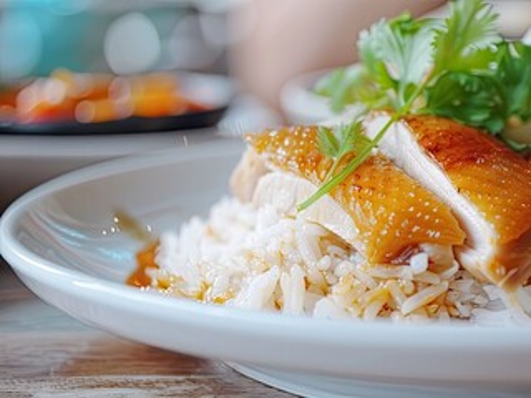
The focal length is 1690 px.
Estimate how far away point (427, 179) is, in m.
0.478
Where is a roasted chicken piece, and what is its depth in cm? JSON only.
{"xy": [352, 203], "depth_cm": 46.9}
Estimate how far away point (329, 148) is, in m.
0.484
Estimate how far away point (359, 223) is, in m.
0.465
